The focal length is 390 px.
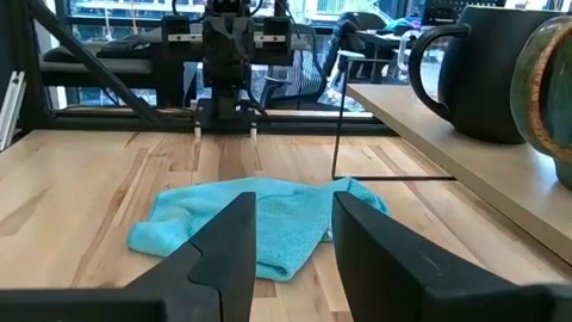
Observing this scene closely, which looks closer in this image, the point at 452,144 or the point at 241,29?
the point at 452,144

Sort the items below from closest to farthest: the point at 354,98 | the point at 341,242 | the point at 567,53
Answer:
1. the point at 341,242
2. the point at 567,53
3. the point at 354,98

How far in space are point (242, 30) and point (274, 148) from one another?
0.792 feet

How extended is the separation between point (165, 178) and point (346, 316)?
1.101 ft

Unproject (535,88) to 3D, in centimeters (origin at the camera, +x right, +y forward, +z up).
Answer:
(12.7, 20.1, 3.7)

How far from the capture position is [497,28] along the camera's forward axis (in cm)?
29.6

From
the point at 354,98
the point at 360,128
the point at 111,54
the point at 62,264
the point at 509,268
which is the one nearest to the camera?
the point at 62,264

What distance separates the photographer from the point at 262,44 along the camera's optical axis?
612 mm

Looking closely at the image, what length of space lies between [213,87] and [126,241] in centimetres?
41.3

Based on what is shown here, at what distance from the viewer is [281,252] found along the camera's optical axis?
39.4cm

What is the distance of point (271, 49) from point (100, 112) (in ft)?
1.35

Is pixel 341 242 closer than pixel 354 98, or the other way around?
pixel 341 242

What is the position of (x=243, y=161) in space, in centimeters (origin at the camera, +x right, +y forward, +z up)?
(-7.2, 65.3, 0.0)

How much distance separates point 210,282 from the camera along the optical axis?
0.194ft

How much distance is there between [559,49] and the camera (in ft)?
0.78

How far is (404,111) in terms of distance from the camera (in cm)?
41.7

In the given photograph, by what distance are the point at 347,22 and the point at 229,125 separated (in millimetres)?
2994

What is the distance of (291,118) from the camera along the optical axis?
853 millimetres

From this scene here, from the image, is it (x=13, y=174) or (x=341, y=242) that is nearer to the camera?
(x=341, y=242)

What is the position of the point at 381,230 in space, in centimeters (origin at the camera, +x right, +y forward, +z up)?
(2.0, 8.2, -1.4)

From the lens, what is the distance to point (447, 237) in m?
0.48

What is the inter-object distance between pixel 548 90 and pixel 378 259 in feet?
0.80

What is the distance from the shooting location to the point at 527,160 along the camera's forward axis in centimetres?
30.1
